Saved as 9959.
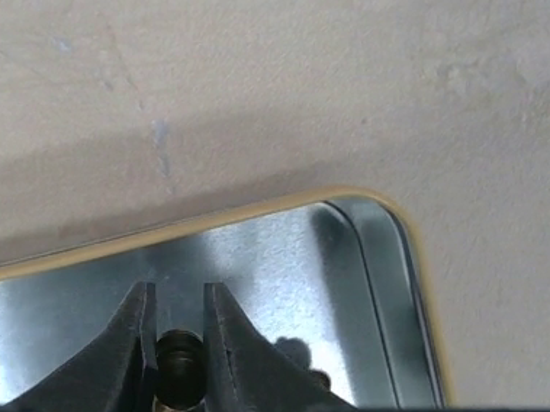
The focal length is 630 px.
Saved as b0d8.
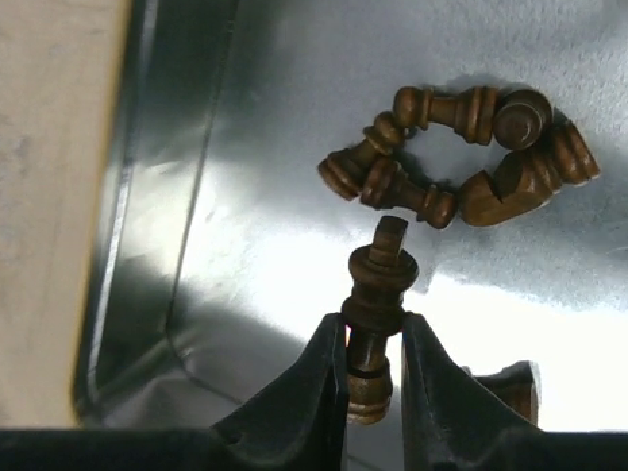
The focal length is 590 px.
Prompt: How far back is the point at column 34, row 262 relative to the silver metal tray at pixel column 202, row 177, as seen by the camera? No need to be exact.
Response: It's 0.05 m farther away.

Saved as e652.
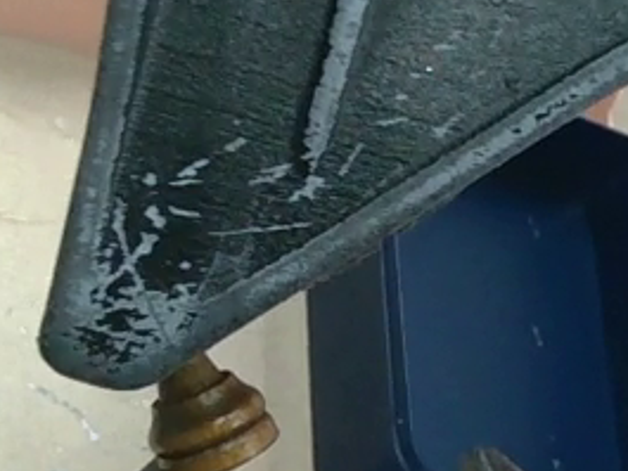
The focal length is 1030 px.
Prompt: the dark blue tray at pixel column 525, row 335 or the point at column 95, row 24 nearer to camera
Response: The point at column 95, row 24 is nearer.

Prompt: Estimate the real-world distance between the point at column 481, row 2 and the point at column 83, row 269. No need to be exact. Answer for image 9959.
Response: Approximately 0.16 m.

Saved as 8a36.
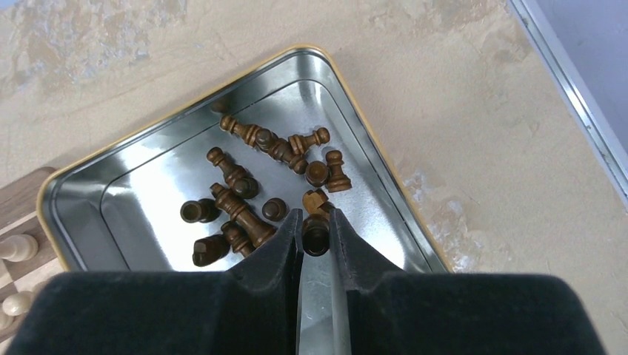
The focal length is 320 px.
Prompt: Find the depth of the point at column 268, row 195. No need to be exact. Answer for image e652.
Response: Maybe 0.11 m.

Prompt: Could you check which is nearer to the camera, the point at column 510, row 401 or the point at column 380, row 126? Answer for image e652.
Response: Should be the point at column 380, row 126.

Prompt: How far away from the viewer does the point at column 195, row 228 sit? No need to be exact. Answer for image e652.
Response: About 0.11 m from the camera.

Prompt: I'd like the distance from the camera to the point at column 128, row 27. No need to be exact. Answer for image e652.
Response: Roughly 0.11 m.

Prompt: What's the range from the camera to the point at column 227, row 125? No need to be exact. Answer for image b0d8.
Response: Roughly 0.20 m from the viewpoint.

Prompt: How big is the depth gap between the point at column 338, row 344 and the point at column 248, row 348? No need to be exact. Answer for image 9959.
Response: Close to 0.12 m.

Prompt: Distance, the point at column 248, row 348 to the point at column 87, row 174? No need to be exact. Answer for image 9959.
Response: 0.13 m

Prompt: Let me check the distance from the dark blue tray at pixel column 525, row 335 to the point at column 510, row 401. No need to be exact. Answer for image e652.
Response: The distance is about 0.04 m.

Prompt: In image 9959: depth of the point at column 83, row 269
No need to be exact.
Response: Roughly 0.20 m.

